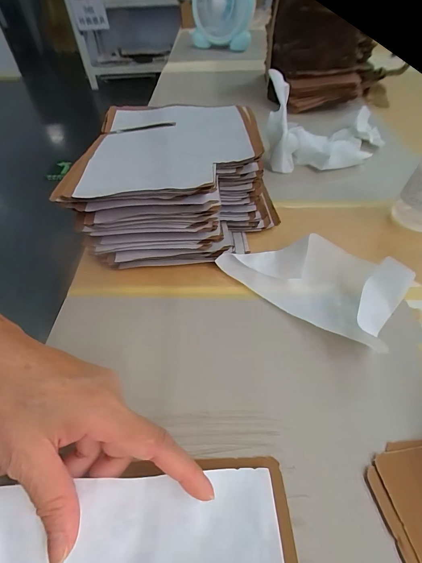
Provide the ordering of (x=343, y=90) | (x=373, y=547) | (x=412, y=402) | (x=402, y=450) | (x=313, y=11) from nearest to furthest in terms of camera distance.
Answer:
(x=373, y=547)
(x=402, y=450)
(x=412, y=402)
(x=313, y=11)
(x=343, y=90)

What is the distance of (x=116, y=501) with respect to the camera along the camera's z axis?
18.6 centimetres

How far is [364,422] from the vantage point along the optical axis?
0.763ft

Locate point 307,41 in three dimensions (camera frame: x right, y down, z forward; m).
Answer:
(0.192, -0.480, 0.583)

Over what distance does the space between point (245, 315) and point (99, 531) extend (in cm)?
20.0

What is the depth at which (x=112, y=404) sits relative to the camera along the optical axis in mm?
175

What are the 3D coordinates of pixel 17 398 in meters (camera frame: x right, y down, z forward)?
(-0.105, 0.064, 0.159)

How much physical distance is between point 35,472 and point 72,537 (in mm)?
43

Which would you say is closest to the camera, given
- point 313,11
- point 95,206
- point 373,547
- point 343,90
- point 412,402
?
point 373,547

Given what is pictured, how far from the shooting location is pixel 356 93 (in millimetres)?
630

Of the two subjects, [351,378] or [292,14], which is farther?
[292,14]

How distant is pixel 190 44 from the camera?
106.1 centimetres

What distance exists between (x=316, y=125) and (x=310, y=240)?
0.48 metres

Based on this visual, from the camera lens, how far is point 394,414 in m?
0.23

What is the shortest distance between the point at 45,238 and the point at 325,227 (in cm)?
212.5

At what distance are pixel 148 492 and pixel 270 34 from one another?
0.95 m

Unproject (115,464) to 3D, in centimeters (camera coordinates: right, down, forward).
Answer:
(-6.3, 12.0, 19.2)

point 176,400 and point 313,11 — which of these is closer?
point 176,400

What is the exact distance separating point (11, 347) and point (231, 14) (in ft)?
4.03

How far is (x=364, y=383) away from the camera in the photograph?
0.815 ft

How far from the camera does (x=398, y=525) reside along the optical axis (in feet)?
0.62

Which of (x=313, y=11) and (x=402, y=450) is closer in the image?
(x=402, y=450)

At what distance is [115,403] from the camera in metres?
0.18
